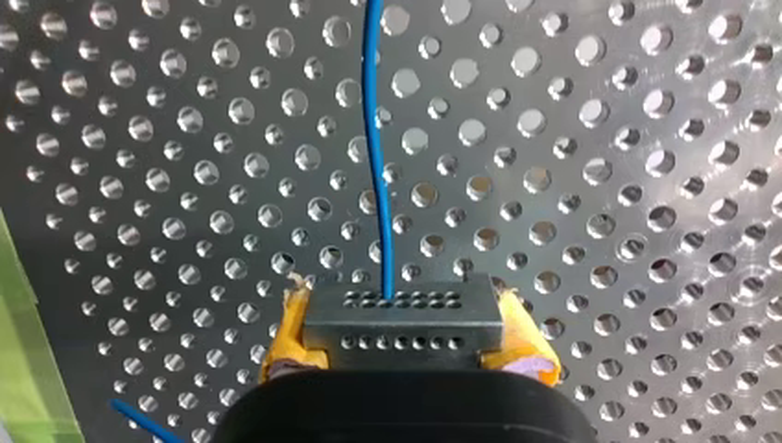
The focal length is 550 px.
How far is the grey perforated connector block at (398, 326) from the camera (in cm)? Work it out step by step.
Actual size ≈ 4.1 cm
Endpoints: (303, 333), (500, 320)
Size in the image = √((500 − 303)² + (333 − 320)²) = 197 px
Distance from the camera = focal length × actual size / size in the image = 550 × 4.1 / 197 = 11.4 cm
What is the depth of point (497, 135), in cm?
19.1
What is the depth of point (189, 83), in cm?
19.9
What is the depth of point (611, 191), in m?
0.193
